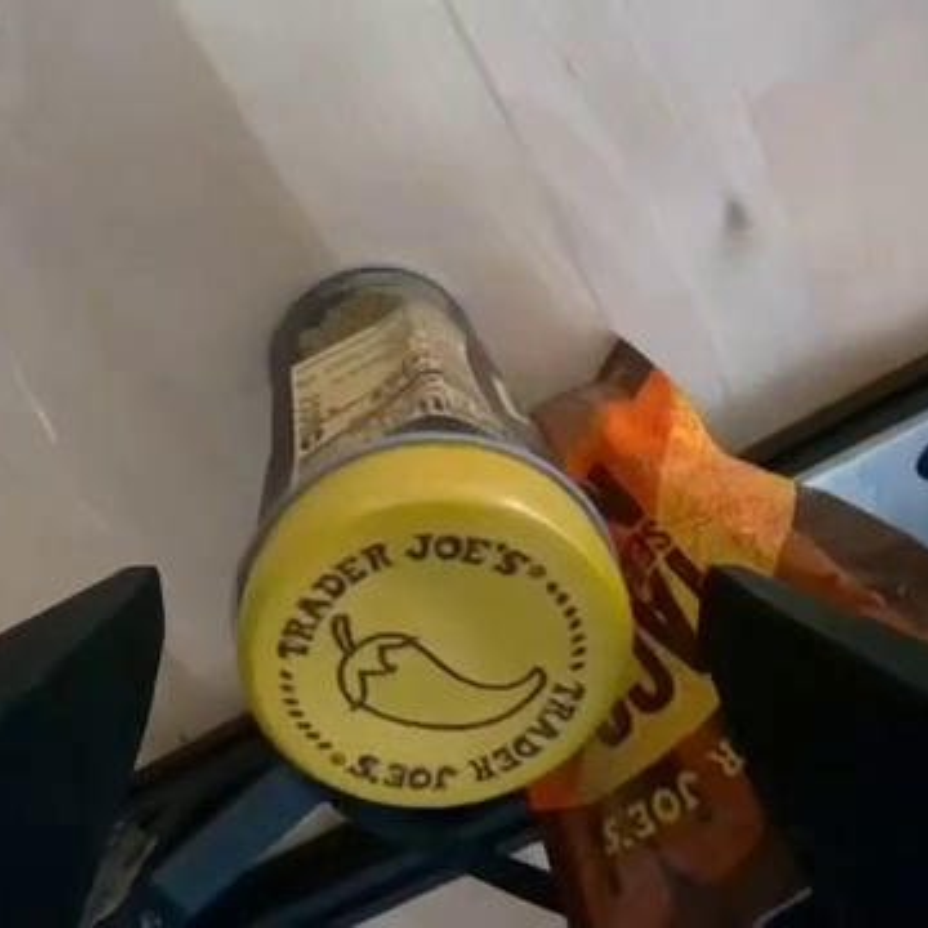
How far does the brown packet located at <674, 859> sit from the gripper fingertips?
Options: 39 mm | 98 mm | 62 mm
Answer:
62 mm
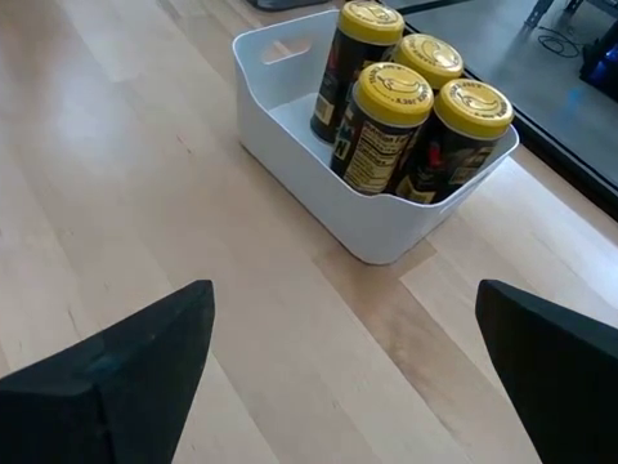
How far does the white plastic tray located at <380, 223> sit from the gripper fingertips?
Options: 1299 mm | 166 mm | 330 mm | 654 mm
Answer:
166 mm
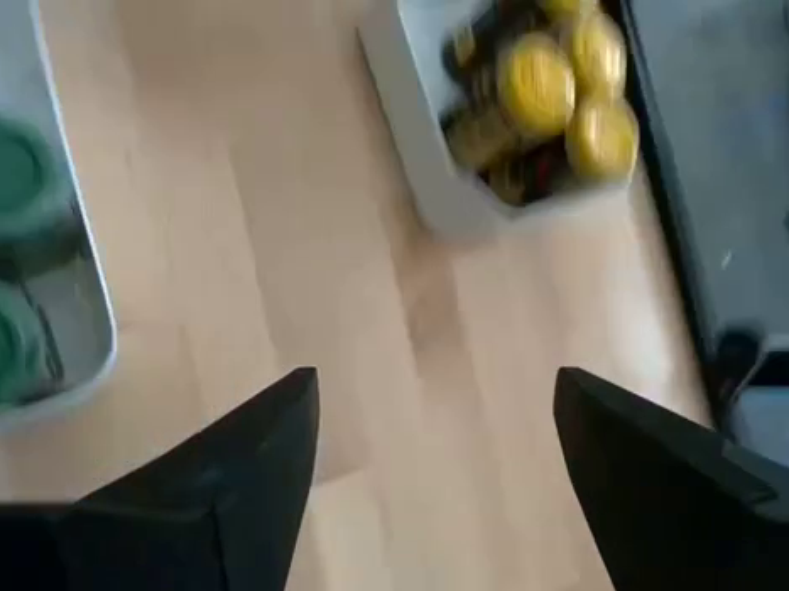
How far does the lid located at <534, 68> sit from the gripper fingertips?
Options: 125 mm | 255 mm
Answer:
255 mm
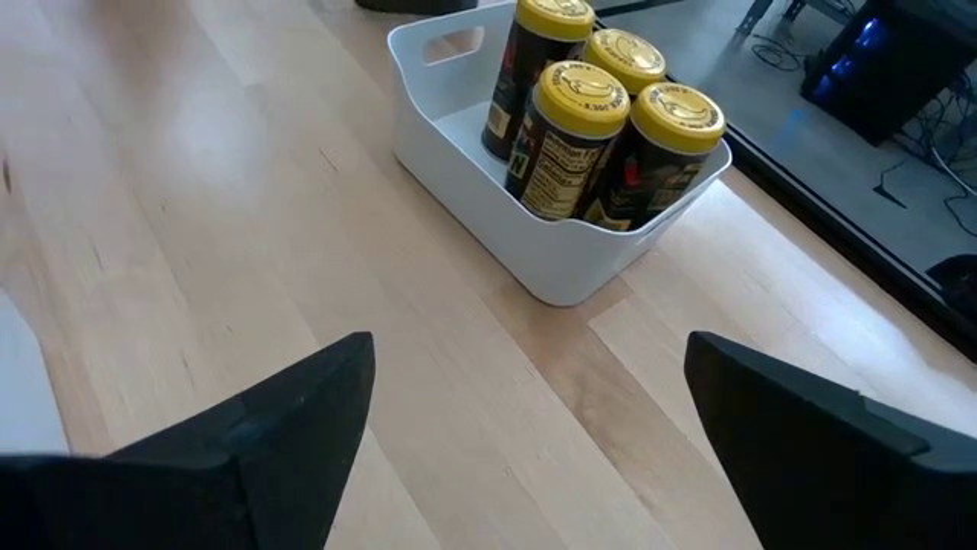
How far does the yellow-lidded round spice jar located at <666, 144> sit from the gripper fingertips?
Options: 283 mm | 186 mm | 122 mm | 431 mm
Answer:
186 mm
